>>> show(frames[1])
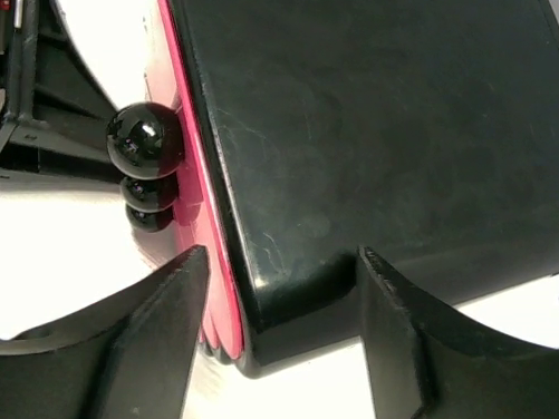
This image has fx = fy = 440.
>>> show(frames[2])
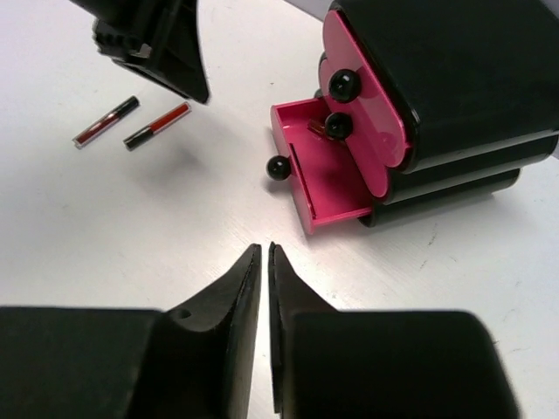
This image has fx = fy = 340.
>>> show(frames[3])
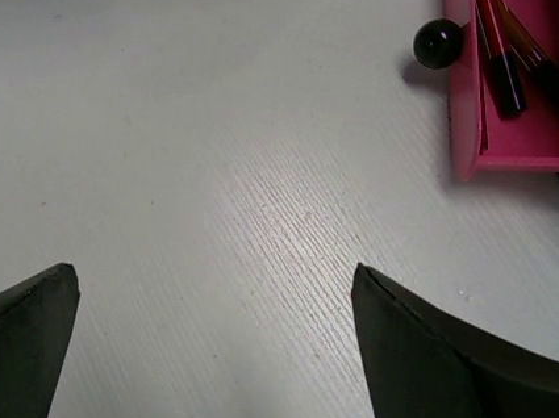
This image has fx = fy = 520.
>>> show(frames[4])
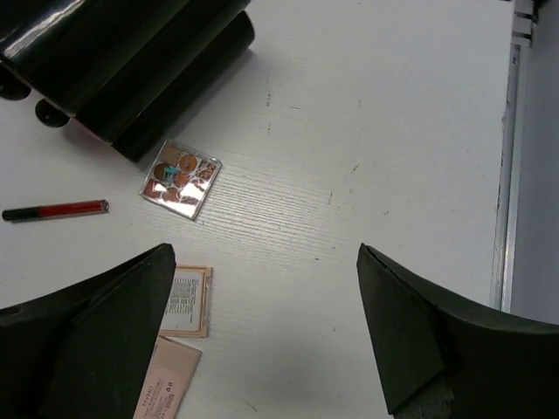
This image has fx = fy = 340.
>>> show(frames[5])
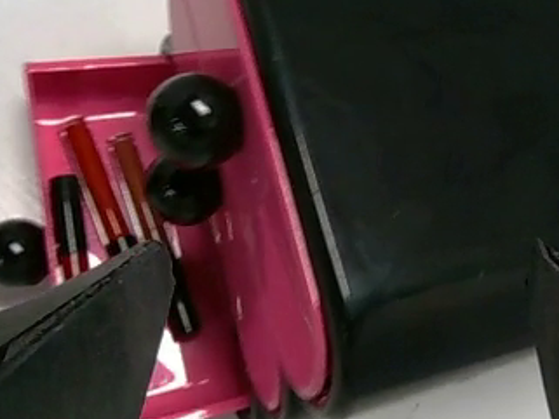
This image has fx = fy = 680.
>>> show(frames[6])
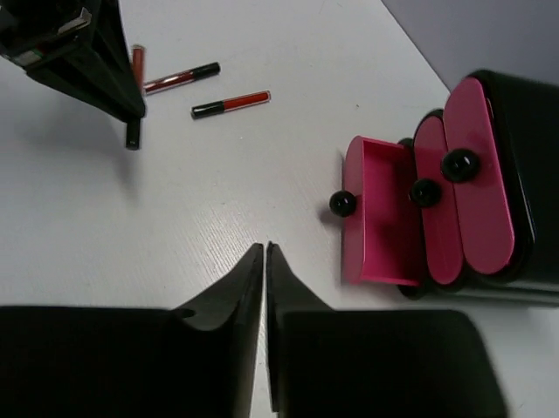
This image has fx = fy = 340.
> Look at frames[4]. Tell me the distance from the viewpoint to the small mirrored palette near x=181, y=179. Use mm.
Its depth is about 372mm.
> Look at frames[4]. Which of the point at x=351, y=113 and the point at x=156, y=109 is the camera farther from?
The point at x=351, y=113 is deeper.
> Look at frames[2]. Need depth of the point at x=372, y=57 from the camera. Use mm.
I'd say 289mm.
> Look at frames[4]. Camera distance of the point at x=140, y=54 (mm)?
The depth is 270mm.
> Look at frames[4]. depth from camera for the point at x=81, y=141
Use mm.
It's roughly 378mm from the lens.
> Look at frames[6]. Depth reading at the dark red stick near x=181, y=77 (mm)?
The dark red stick near x=181, y=77 sits about 425mm away.
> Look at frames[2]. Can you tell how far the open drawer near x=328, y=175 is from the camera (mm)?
Roughly 435mm from the viewpoint.
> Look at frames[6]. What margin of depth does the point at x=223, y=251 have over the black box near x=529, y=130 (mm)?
The gap is 97mm.
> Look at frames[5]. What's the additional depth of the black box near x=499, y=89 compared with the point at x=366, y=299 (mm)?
Looks like 31mm.
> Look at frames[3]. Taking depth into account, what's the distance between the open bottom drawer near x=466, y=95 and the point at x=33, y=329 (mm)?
Looks like 285mm.
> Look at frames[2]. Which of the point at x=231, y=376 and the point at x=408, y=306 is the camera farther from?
The point at x=408, y=306.
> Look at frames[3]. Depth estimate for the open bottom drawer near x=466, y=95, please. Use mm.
I'd say 322mm.
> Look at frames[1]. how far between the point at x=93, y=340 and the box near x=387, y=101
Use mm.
Looks like 139mm.
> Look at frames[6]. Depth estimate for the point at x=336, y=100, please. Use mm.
It's 480mm away.
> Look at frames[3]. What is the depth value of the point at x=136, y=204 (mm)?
Maybe 330mm.
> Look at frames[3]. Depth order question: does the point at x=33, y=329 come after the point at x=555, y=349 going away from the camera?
no
